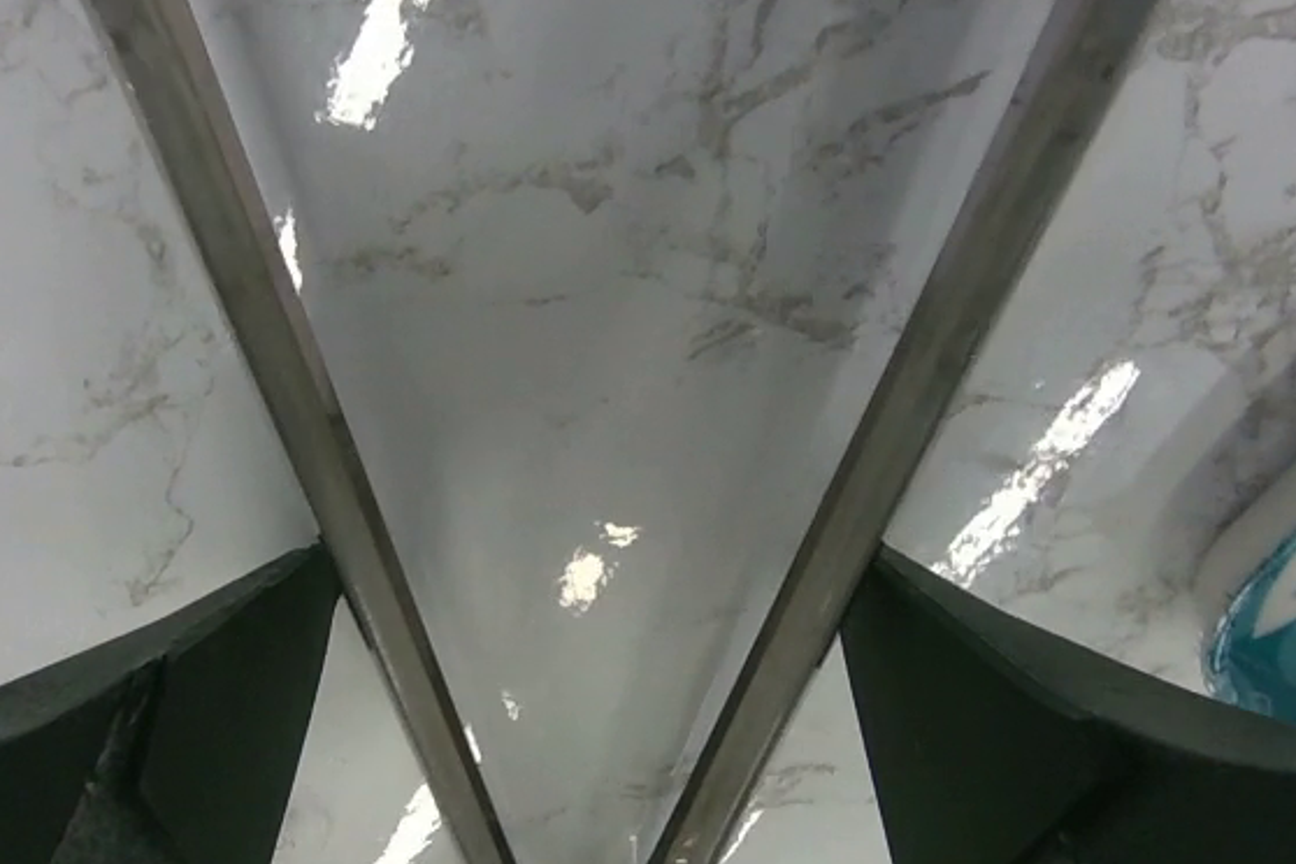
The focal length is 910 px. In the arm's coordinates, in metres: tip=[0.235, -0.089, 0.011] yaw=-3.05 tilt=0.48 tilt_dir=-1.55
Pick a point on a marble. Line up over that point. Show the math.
Marble: at (56, 463)
Spot straight below the gripper: (574, 559)
Error right in the picture ≈ -0.082 m
Error up in the picture ≈ 0.018 m
Picture right, in the arm's axes = (cos(yaw), sin(yaw)) = (cos(-3.05), sin(-3.05)) = (-0.996, -0.091)
Picture up, in the arm's axes = (-sin(yaw), cos(yaw)) = (0.091, -0.996)
Move = error right * picture right + error up * picture up = -0.082 * (-0.996, -0.091) + 0.018 * (0.091, -0.996) = (0.083, -0.010) m
New position = tip + move = (0.235, -0.089) + (0.083, -0.010) = (0.318, -0.099) m
Distance to move = sqrt(0.083^2 + (-0.010)^2) = 0.084 m
Already lined up (within 0.02 m)? 0.084 >= 0.02, so no
